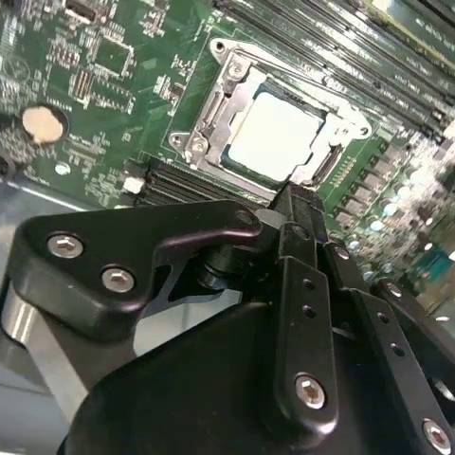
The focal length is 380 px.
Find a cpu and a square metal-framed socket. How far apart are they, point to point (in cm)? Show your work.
Cpu: at (273, 137), depth ~ 21.3 cm
Square metal-framed socket: at (218, 105), depth ~ 20.2 cm
Offset across the image ~ 3.3 cm
Depth offset = 21.3 - 20.2 = 1.1 cm
Total distance = sqrt(offset across the image**2 + depth offset**2) = sqrt(3.3**2 + 1.1**2) = 3.5 cm
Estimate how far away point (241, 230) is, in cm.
10.8
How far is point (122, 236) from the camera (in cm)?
8.2
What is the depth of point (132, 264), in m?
0.076
